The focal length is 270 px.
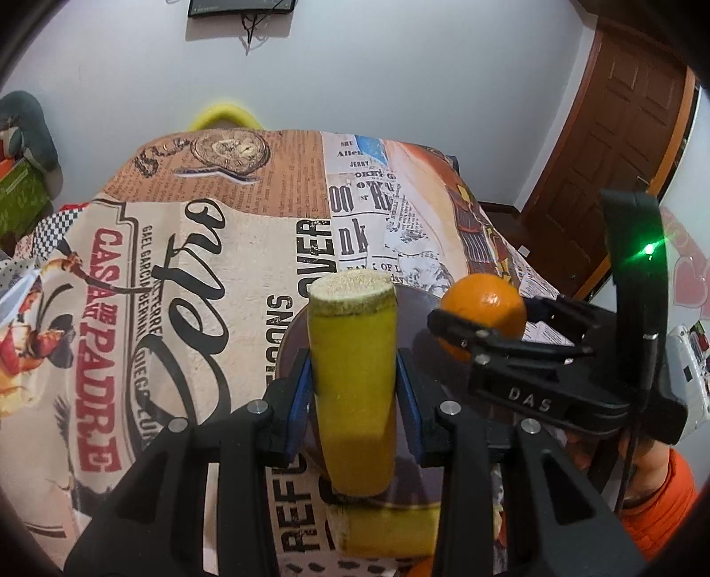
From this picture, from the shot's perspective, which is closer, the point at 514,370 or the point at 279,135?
the point at 514,370

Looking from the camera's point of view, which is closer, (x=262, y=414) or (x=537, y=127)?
(x=262, y=414)

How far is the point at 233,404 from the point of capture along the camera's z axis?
16.0 cm

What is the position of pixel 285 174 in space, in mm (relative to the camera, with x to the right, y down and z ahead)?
(-103, -163, 364)

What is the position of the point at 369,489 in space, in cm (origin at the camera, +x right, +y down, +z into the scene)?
(0.7, 10.2, 11.0)

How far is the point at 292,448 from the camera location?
6.9cm

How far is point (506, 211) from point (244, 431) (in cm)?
236.0

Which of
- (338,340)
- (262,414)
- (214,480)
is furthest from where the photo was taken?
(214,480)

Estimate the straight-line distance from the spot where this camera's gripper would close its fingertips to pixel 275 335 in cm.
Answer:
10.4

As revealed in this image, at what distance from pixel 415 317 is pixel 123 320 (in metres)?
0.271

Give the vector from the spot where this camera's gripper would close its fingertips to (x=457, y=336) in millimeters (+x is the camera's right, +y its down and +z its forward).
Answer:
(58, -6, 16)

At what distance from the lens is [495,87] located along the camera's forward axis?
108.4 cm

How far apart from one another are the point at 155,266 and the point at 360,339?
23.6 cm

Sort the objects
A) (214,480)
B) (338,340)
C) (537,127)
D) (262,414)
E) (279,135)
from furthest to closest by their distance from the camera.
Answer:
(537,127) → (279,135) → (214,480) → (338,340) → (262,414)

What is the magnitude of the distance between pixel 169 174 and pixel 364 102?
3.467 ft

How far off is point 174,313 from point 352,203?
10.19 inches

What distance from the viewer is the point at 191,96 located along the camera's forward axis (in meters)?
0.740

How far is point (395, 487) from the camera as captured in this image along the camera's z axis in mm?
131

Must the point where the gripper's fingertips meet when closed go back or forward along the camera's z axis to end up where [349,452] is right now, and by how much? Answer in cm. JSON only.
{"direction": "back", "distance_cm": 2.7}

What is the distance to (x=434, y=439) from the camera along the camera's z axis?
6.7 cm

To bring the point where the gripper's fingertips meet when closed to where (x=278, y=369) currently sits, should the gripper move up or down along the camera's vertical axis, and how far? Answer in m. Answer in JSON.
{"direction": "down", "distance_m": 0.020}

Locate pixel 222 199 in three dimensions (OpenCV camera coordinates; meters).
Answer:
(-0.160, -0.103, 0.288)

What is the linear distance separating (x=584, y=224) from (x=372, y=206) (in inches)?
74.31

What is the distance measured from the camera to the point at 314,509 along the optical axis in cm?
12.6

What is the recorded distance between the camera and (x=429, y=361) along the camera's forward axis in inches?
8.32

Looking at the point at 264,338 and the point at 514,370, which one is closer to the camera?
the point at 514,370

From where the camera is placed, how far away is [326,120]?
1051 millimetres
